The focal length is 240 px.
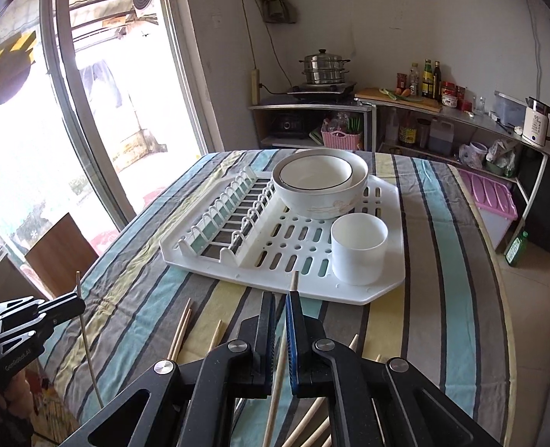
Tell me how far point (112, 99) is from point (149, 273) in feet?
8.566

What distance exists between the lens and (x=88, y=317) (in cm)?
29.6

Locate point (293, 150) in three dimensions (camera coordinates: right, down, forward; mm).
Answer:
(49, -197, 621)

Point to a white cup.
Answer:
[359,249]

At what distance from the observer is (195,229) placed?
0.380 metres

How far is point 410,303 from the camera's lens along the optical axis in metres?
0.246

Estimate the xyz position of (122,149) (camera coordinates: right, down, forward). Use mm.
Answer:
(-2402, -1206, 3062)

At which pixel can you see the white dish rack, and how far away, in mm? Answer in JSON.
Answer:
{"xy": [380, 293], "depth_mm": 246}

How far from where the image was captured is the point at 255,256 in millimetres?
342

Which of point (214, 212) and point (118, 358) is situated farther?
point (214, 212)

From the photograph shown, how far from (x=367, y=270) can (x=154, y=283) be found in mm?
317

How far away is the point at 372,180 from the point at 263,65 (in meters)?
1.301

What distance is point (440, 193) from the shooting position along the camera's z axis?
0.397m

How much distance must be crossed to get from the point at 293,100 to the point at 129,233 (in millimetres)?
1163

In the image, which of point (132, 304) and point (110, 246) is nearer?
point (132, 304)

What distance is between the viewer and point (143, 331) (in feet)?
0.891

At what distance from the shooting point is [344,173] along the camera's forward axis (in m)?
0.373

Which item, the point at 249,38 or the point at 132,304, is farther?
the point at 249,38

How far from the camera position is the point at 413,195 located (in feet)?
1.339
